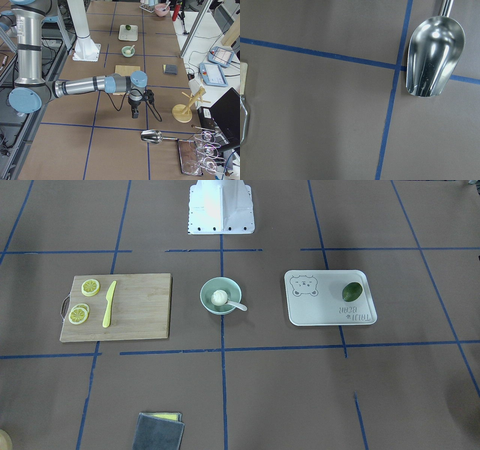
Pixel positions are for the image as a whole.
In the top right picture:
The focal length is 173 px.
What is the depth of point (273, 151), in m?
0.347
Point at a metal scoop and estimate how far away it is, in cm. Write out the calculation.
Pixel: (434, 56)
Edge pixels: (410, 39), (460, 57)
Span in pixels = sqrt((460 - 410)**2 + (57 - 39)**2) = 53 px
True span ~ 9.6 cm
Depth = focal length * true span / span in pixels = 173 * 9.6 / 53 = 31.3 cm
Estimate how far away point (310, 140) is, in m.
0.349
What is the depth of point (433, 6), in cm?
34.4
